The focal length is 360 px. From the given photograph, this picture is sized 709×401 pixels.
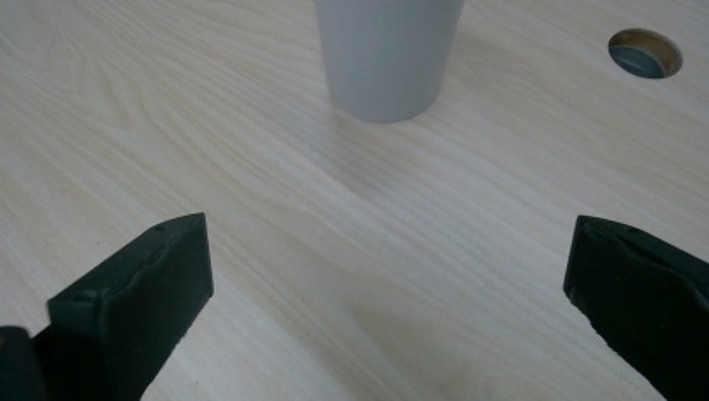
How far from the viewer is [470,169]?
0.231 m

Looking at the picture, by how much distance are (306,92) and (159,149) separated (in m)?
0.108

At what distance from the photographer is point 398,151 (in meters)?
0.238

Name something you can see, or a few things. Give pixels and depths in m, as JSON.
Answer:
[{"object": "cup", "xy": [387, 54], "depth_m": 0.196}]

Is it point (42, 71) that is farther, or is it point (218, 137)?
point (42, 71)

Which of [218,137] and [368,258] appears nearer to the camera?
[368,258]

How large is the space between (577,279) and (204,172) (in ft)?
0.712

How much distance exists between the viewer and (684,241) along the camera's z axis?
0.680 feet

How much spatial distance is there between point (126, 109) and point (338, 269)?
196 mm

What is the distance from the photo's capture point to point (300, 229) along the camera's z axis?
0.715 feet

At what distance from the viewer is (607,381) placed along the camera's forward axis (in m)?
0.179

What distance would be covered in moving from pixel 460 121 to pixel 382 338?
150 mm

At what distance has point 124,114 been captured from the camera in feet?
0.850

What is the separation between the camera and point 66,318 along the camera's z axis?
0.176 feet

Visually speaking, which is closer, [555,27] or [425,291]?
[425,291]

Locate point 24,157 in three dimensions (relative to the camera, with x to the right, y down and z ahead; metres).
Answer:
(-0.226, -0.029, 0.248)

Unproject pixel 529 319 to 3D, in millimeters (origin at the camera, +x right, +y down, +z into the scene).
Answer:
(93, 64, 193)

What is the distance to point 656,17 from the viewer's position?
279 mm
